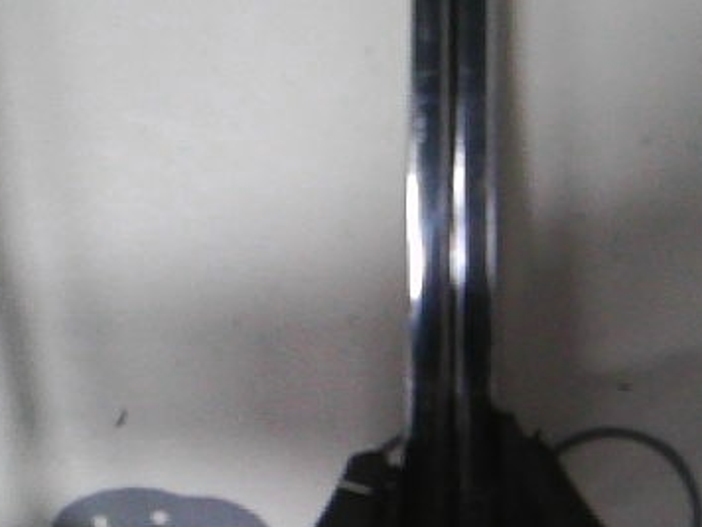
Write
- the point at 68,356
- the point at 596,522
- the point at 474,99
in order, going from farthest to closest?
1. the point at 68,356
2. the point at 474,99
3. the point at 596,522

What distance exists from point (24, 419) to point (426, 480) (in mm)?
56

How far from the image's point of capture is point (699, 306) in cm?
11.8

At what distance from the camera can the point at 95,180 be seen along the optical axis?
127 millimetres

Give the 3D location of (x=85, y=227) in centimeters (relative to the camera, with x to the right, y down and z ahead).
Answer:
(-3.4, -0.5, 12.9)

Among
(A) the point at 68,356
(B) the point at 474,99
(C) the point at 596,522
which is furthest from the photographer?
(A) the point at 68,356

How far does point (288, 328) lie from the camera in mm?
128

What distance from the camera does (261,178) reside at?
123 millimetres

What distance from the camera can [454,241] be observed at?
0.119 meters

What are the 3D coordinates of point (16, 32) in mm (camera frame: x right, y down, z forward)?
(-41, -28, 124)

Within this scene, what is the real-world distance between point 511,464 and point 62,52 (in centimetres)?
7.4

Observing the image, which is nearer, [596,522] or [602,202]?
[596,522]

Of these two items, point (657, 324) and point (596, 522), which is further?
point (657, 324)

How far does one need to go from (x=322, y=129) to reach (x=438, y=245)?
2.0cm

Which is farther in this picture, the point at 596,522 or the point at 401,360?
the point at 401,360

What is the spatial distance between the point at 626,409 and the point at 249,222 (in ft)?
0.177

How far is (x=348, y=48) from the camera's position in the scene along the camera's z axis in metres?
0.117

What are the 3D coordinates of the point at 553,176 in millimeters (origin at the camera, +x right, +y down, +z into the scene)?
(25, -11, 117)

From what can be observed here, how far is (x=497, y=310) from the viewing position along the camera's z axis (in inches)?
4.74

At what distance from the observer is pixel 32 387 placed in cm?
13.6

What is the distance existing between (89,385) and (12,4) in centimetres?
5.0

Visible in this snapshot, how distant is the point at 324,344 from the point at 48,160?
42mm

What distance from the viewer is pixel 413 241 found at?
12.1 cm
